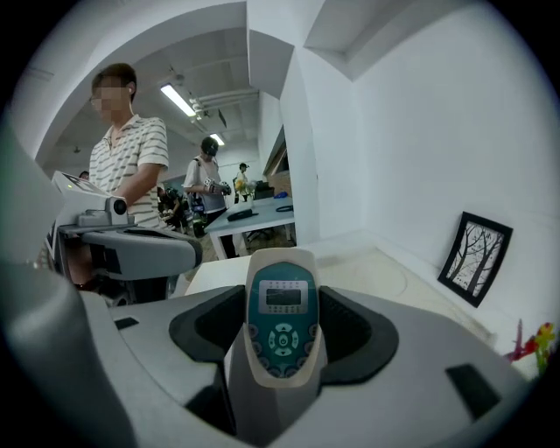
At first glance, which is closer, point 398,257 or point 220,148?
point 398,257

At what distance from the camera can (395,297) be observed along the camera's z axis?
0.12 m

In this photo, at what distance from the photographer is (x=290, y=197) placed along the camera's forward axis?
170.3cm

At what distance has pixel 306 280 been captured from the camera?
4.00 inches

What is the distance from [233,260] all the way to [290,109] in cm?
65.6

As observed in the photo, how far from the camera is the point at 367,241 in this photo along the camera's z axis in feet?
1.25

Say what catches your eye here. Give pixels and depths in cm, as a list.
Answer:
- remote control [281, 337]: 8.4 cm

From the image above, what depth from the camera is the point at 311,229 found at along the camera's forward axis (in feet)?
1.72

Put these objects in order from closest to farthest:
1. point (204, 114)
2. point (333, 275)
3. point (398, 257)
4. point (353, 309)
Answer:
point (353, 309) < point (333, 275) < point (398, 257) < point (204, 114)

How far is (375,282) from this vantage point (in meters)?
0.15

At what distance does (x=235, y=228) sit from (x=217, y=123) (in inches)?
150.40

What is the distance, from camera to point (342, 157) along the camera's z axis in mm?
377

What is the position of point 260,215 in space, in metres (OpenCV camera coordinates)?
(-0.161, -0.053, 1.005)

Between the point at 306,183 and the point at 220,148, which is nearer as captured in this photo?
the point at 306,183

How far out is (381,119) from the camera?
275mm

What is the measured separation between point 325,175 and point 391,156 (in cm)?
20.5

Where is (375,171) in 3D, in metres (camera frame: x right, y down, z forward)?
(0.308, -0.165, 0.363)

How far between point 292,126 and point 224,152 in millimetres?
5266
